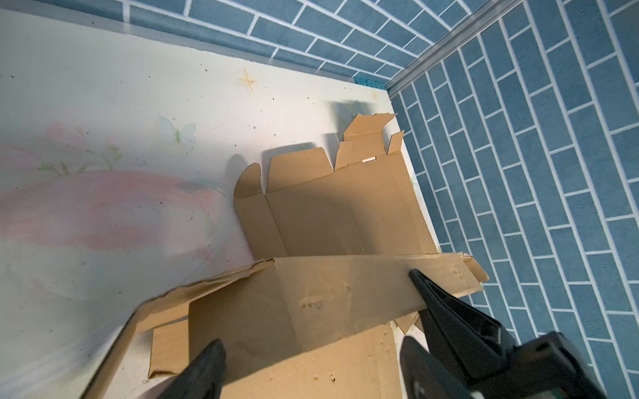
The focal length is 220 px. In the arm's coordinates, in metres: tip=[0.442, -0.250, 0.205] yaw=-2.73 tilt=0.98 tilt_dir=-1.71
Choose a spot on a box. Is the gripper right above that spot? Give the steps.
Box: pixel (298, 313)
Going straight down, the gripper lands at: (298, 345)
Gap right in the image ≈ 0.003 m
Gap up in the image ≈ 0.012 m
Image right, in the arm's axes = (cos(yaw), sin(yaw)) = (cos(-2.73), sin(-2.73)) = (-0.916, -0.400)
Image up, in the arm's axes = (-sin(yaw), cos(yaw)) = (0.400, -0.916)
Move = gap right × image right + gap up × image up = 0.003 × (-0.916, -0.400) + 0.012 × (0.400, -0.916) = (0.002, -0.012) m
Target = tip + move = (0.442, -0.250) + (0.002, -0.012) = (0.444, -0.262) m
Distance to move = √(0.002² + (-0.012)²) = 0.012 m
Lined up (within 0.02 m)? 0.012 < 0.02, so yes
